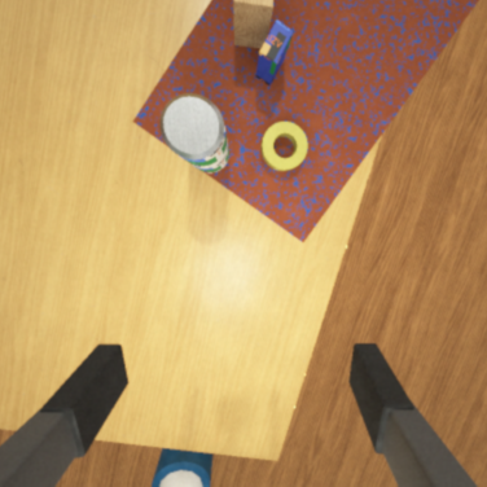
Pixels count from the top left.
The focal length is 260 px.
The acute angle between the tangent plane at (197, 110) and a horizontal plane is 0°.
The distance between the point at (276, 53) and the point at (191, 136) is 15.2 centimetres.
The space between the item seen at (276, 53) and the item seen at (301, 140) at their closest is 5.0 centimetres.
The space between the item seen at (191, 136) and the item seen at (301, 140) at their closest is 4.4 centimetres.
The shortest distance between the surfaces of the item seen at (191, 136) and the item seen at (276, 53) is 8.9 centimetres.
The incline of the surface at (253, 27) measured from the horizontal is 90°.
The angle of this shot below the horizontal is 80°.
